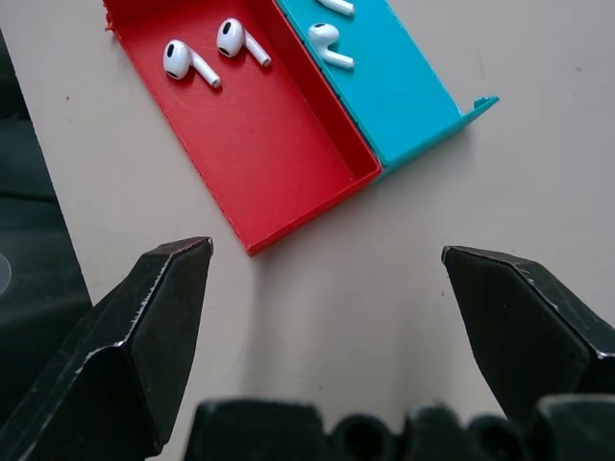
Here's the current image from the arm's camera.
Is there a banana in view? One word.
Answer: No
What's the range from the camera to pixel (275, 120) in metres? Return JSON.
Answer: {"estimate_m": 0.200}
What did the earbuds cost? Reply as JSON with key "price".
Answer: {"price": "can't tell from the photo"}
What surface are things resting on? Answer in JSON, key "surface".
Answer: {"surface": "plain light grey or off-white tabletop"}
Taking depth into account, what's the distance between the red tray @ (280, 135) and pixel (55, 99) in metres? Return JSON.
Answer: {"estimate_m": 0.116}
